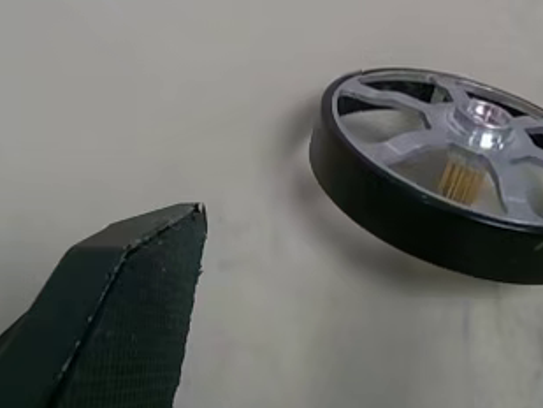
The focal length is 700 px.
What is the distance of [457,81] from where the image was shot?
19.1 cm

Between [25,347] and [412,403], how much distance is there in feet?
0.316

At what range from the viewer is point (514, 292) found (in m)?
0.168

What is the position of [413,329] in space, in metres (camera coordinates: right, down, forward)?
(0.032, 0.028, 0.155)

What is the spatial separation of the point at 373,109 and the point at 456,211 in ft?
0.195

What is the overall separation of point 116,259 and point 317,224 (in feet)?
0.314

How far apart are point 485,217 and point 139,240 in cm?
7.5

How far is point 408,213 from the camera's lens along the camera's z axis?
136 millimetres

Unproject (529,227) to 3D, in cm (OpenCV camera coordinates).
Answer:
(5.0, 0.5, 13.1)

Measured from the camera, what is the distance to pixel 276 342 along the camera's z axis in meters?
0.145

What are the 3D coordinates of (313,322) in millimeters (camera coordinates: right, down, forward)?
(9, 25, 150)

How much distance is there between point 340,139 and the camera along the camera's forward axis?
0.488 ft

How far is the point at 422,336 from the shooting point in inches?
6.07

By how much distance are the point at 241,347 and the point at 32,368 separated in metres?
0.081

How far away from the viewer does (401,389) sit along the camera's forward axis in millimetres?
145

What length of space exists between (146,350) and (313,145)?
0.290ft

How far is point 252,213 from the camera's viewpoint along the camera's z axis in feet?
0.544

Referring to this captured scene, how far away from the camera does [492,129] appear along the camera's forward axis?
0.553ft
